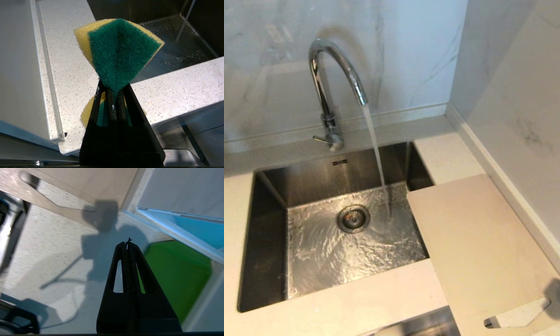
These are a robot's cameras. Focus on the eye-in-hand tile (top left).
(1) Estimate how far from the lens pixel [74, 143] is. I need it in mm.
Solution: That's 281 mm.
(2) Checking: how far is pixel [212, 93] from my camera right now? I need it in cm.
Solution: Roughly 34.3 cm.
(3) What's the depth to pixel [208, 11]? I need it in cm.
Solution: I'd say 62.2 cm.
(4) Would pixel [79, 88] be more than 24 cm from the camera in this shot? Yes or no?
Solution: yes
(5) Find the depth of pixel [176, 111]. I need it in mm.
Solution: About 320 mm from the camera.
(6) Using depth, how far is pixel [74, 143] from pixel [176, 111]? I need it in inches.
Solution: I get 8.4 in.
